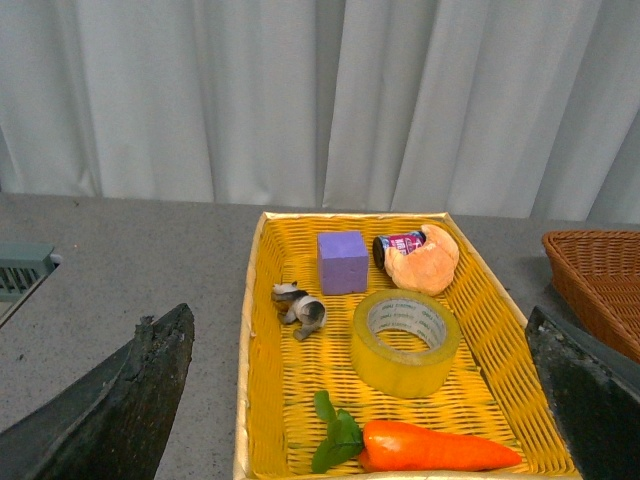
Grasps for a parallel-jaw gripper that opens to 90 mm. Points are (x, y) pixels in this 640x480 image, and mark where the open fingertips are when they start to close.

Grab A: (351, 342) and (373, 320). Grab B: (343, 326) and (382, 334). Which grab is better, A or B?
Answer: B

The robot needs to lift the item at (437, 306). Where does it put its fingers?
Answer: [[344, 332], [380, 335]]

